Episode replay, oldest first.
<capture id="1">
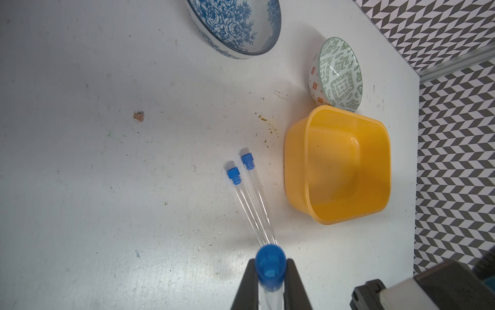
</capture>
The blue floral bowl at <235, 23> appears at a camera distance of 23.5 cm.
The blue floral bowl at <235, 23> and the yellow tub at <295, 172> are 20.9 cm apart.
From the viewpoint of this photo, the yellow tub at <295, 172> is 25.7 cm away.
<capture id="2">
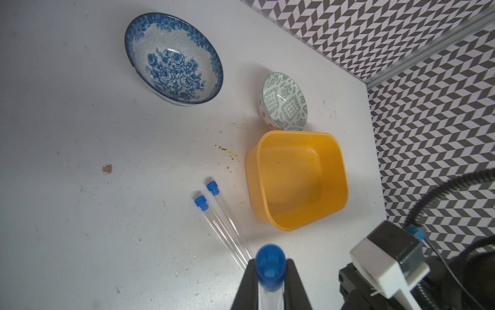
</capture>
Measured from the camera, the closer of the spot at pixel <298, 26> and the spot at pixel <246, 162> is the spot at pixel <246, 162>.
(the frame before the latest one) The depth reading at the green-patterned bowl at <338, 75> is 33.9 cm.
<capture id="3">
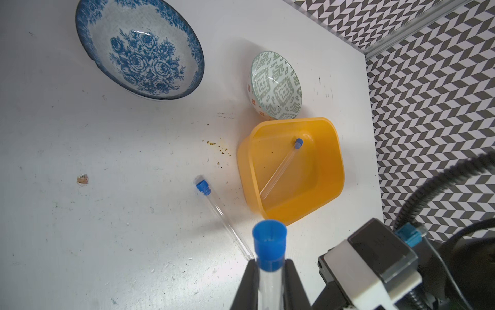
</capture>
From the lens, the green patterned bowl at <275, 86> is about 36.8 cm away.
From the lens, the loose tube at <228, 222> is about 30.2 cm away.
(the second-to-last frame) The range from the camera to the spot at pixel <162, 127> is 26.8 cm.
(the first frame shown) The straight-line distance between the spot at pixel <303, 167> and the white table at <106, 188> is 22.6 cm.
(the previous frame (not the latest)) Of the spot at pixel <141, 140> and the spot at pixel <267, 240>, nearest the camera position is the spot at pixel <141, 140>.
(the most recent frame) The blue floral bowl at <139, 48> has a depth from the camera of 23.0 cm.
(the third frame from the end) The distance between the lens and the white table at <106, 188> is 17.5 cm.
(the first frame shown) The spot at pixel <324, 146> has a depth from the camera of 35.5 cm.
